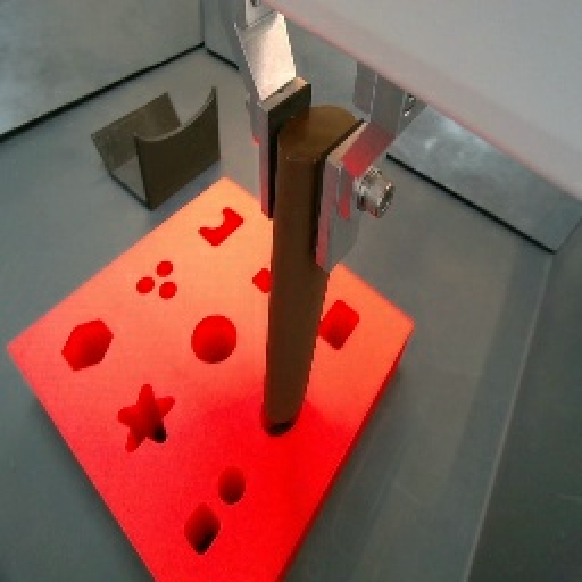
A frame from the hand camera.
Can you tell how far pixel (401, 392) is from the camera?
0.326 meters
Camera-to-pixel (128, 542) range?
0.249 meters
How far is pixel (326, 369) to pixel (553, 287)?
0.292 meters
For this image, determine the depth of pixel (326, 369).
0.275 meters
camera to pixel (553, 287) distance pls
0.388 meters
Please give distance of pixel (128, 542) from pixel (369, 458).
0.188 meters
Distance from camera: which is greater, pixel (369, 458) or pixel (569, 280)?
Pixel (569, 280)
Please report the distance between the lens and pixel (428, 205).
0.472 meters
